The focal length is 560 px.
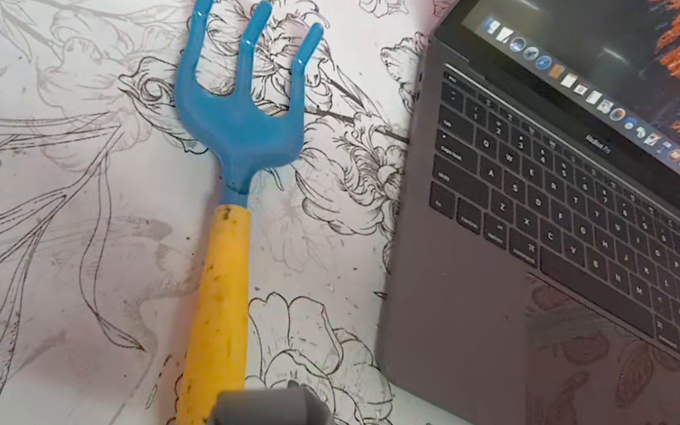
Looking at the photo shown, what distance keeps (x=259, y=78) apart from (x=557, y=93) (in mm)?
222

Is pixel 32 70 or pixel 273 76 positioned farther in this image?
pixel 273 76

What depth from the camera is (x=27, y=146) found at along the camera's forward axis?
21.9cm

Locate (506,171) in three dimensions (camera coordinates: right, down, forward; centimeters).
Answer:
(10.2, -2.6, 37.1)

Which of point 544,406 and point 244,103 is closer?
point 244,103

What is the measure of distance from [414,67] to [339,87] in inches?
2.73

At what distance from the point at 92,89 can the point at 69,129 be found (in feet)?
0.075

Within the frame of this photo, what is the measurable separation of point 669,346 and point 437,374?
0.189 metres

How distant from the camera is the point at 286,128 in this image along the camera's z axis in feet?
0.938

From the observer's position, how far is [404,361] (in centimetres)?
28.1

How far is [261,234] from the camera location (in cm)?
26.8

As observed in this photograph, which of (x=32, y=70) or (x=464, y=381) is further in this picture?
(x=464, y=381)

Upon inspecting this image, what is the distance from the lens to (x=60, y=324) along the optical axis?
207 mm

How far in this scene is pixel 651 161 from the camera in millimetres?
444

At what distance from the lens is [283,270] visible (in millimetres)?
268

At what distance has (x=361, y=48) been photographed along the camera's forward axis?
35.5 centimetres

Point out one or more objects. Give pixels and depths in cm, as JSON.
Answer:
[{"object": "wireless mouse", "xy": [267, 408], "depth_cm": 7.5}, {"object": "blue garden fork", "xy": [234, 175], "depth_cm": 25.7}]

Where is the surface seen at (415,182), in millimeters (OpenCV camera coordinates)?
(40, -17, 326)
